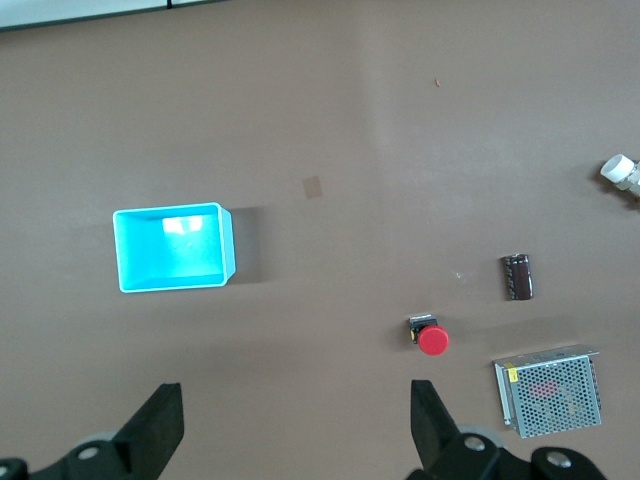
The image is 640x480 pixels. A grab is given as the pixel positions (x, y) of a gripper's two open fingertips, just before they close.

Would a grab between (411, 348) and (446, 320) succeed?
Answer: Yes

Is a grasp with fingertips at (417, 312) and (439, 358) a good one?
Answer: Yes

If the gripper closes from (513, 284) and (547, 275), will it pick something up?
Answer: No

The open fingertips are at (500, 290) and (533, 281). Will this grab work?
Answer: Yes

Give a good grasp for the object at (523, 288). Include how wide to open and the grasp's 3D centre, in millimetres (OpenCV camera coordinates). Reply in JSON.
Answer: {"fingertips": [[506, 247], [524, 306]], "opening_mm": 88, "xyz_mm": [272, 46, 545]}

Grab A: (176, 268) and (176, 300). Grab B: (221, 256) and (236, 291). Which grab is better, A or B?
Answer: A

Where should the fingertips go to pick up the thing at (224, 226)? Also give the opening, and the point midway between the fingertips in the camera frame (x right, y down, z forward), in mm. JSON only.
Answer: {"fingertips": [[174, 200], [176, 220]], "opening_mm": 28, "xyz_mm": [-202, -46, 528]}

